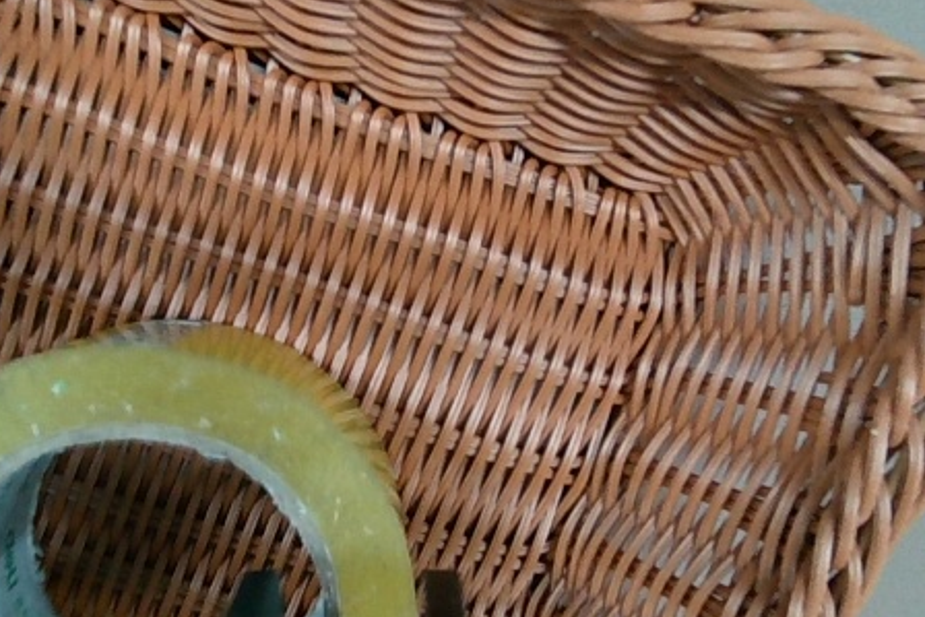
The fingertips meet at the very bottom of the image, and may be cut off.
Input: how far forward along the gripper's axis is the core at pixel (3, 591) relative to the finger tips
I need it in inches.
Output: 0.8 inches
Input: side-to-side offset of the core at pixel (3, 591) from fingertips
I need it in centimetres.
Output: 8.2 centimetres left
